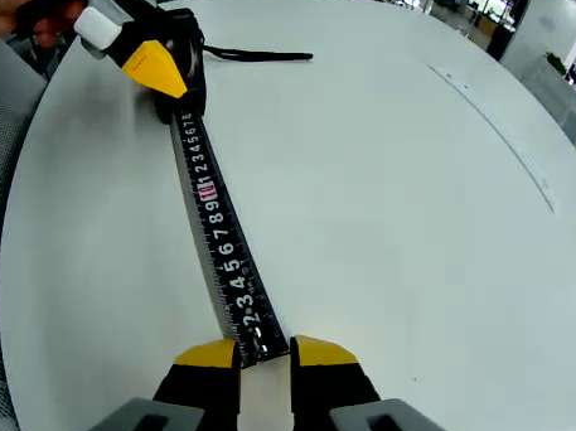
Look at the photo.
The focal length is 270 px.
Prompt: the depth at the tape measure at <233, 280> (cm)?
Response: 12.7 centimeters.

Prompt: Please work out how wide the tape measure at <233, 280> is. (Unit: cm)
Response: 2.7 centimeters.

